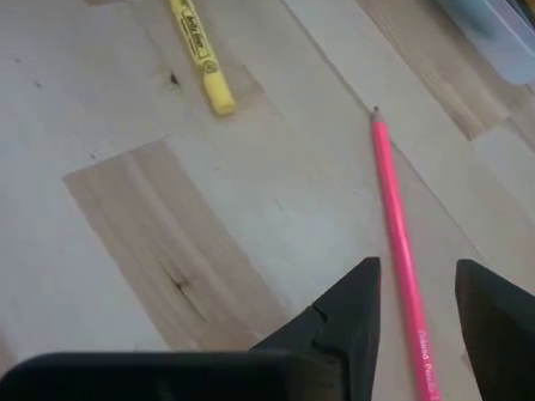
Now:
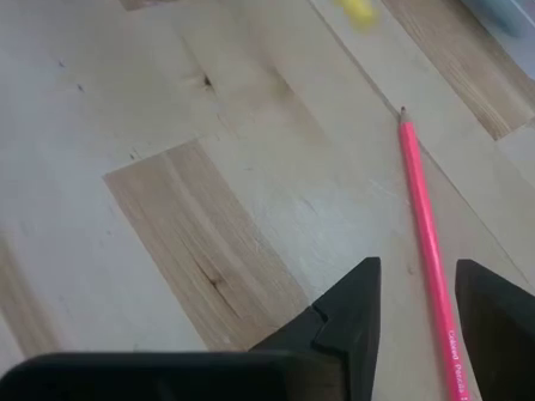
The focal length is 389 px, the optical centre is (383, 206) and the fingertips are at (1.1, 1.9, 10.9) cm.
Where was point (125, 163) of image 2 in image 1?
[85, 163]
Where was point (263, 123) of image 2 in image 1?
[233, 124]
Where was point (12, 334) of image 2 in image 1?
out of view
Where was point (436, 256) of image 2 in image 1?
[407, 256]
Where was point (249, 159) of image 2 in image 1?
[217, 160]
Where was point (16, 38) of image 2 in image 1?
out of view
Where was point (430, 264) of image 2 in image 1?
[401, 264]
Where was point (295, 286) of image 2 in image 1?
[264, 289]
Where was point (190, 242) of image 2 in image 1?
[155, 245]
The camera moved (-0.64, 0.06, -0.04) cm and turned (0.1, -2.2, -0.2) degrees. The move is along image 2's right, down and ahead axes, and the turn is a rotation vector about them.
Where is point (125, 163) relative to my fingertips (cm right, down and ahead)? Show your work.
Match in image 1: (85, 163)
Lens distortion: small
Corrected for the turn = (85, 163) rotated by (-0.1, 2.2, 0.2) degrees = (108, 164)
Parallax in x = 108 - 125 = -17 px
Pixels from centre = 108 - 383 = -275 px
Depth = (focal length · move right - pixels from centre · move ahead) / parallax = (389 · (-0.64) - (-275) · (-0.04)) / (-17) = (-248.96 - 11) / (-17) = -259.96 / (-17) = 15.3 cm
Right of the camera ≈ -10.3 cm
Down from the camera ≈ -1.7 cm
From the fingertips = (right, down, depth) - fingertips = (-10.3, -1.7, 15.3) - (1.1, 1.9, 10.9) = (-11.4, -3.6, 4.4) cm
Between the fingers? no
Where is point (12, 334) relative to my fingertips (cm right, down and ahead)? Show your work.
Match in image 1: out of view, so can't triangulate
Depth ≈ 12.4 cm
Right of the camera ≈ -12.0 cm
Down from the camera ≈ 4.1 cm
From the fingertips = (right, down, depth) - fingertips = (-12.0, 4.1, 12.4) - (1.1, 1.9, 10.9) = (-13.1, 2.2, 1.5) cm
Between the fingers? no
